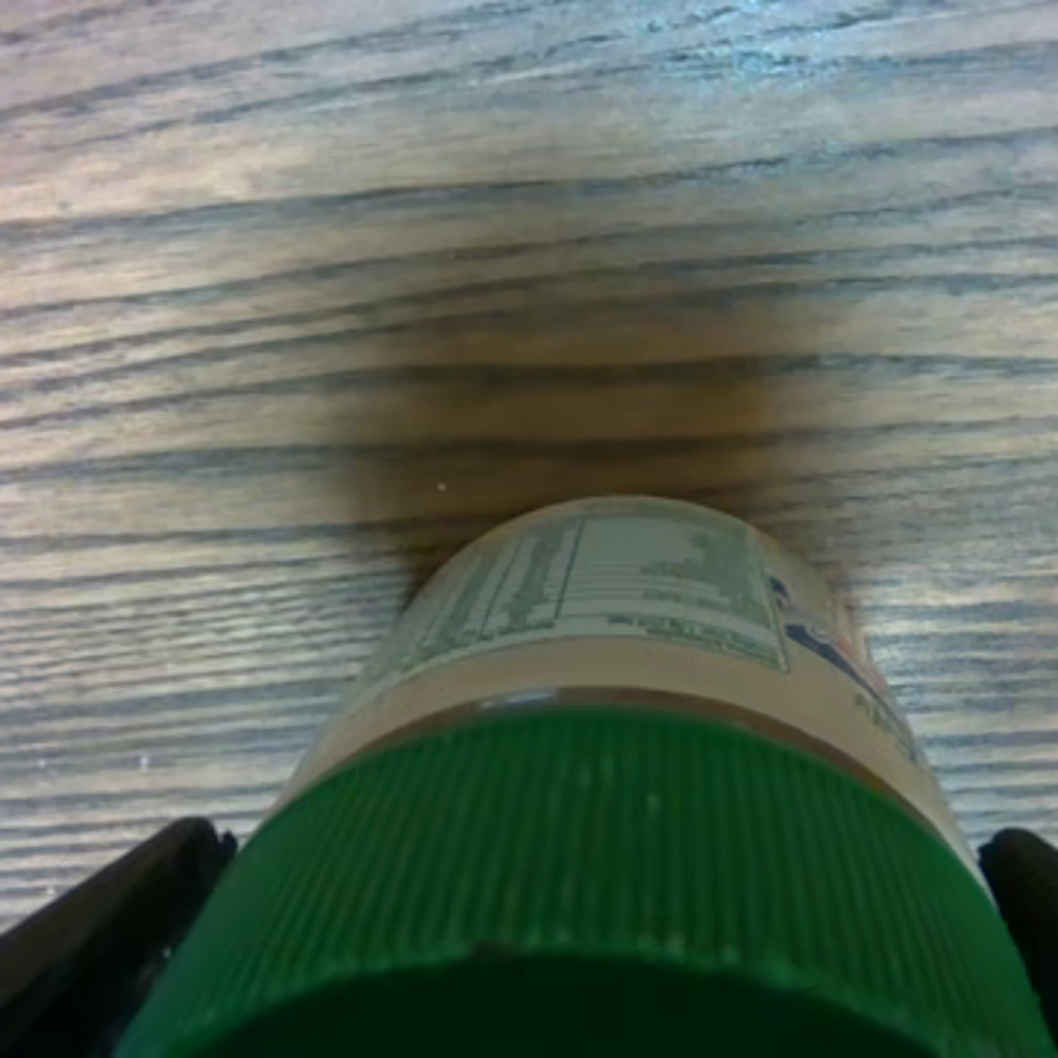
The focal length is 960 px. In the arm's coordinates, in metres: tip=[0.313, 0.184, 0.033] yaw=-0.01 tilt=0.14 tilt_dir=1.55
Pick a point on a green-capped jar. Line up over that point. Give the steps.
Green-capped jar: at (615, 630)
Going straight down, the gripper lands at: (629, 694)
Gap right in the picture ≈ -0.001 m
Gap up in the picture ≈ 0.028 m
Picture right, in the arm's axes = (cos(yaw), sin(yaw)) = (cos(-0.01), sin(-0.01)) = (1.000, -0.010)
Picture up, in the arm's axes = (-sin(yaw), cos(yaw)) = (0.010, 1.000)
Move = gap right · picture right + gap up · picture up = -0.001 · (1.000, -0.010) + 0.028 · (0.010, 1.000) = (-0.001, 0.028) m
Target = tip + move = (0.313, 0.184) + (-0.001, 0.028) = (0.312, 0.212) m
Distance to move = √((-0.001)² + 0.028²) = 0.028 m
Lined up before the move (within 0.02 m)? 0.028 ≥ 0.02, so no
